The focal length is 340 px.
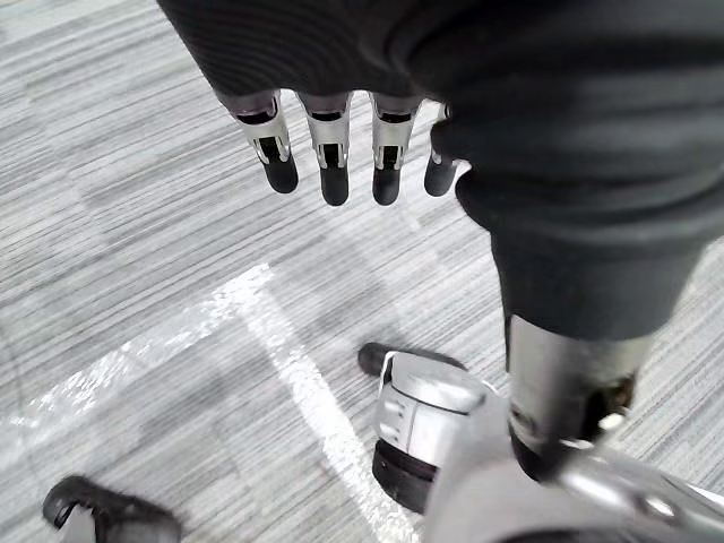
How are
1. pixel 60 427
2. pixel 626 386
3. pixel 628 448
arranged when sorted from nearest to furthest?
pixel 626 386 → pixel 60 427 → pixel 628 448

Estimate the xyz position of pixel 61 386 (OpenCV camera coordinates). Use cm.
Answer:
(-43.7, 14.7, 48.0)

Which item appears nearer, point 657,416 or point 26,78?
point 26,78

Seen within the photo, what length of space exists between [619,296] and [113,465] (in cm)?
63.9

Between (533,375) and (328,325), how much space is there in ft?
1.531

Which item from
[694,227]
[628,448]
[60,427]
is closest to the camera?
[694,227]

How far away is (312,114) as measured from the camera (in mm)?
136

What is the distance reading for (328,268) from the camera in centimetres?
55.4

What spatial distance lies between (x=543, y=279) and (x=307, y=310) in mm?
495

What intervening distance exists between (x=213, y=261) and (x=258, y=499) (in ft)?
1.175

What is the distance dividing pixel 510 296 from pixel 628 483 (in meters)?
0.132

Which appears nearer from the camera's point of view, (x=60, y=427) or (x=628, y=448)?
(x=60, y=427)

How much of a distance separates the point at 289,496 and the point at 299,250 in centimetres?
36.9

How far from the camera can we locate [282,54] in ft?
0.246

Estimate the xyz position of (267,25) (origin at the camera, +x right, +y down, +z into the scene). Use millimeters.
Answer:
(-20, -50, 67)

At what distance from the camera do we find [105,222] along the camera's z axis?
1.675 feet

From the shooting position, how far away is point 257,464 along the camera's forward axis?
0.506m

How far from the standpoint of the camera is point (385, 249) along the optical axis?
22.61 inches

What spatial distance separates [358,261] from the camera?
1.849ft

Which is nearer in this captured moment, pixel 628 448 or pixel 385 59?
pixel 385 59

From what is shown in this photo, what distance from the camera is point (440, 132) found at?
0.065 metres

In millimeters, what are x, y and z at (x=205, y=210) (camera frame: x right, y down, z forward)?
(-260, -111, 535)

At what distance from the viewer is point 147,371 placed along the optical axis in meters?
0.498
